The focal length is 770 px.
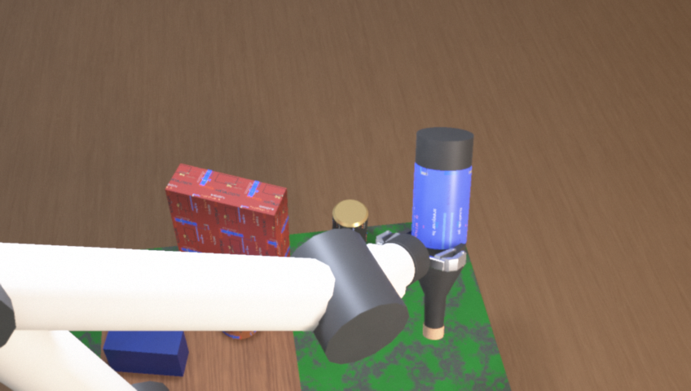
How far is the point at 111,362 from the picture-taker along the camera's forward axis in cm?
130.7

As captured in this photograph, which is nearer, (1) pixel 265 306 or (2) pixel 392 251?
(1) pixel 265 306

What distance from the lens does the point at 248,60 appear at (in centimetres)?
290.5

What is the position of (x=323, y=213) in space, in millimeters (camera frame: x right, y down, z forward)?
(-70, 55, 2425)

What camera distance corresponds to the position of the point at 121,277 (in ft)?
2.456

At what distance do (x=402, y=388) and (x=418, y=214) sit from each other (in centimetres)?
41.2

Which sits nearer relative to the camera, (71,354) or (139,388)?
(71,354)

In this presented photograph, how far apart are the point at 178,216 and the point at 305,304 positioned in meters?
0.510

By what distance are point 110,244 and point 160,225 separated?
160 millimetres

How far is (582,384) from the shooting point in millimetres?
2059

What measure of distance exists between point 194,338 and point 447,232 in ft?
1.866

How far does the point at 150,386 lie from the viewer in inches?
42.87

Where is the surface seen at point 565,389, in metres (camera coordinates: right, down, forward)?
(0.582, 0.515, 2.047)

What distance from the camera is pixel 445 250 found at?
1.042 meters

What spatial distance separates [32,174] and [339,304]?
1.948 meters

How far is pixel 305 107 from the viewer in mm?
2741

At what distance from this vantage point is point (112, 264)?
0.752 meters

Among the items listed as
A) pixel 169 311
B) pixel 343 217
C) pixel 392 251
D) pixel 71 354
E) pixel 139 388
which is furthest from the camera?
pixel 343 217

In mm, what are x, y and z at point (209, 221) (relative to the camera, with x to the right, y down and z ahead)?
(-223, 42, 1267)

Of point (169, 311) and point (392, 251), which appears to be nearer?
point (169, 311)

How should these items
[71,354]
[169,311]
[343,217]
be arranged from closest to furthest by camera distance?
1. [169,311]
2. [71,354]
3. [343,217]

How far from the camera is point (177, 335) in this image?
1293 millimetres

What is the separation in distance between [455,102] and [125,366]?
177.2 cm
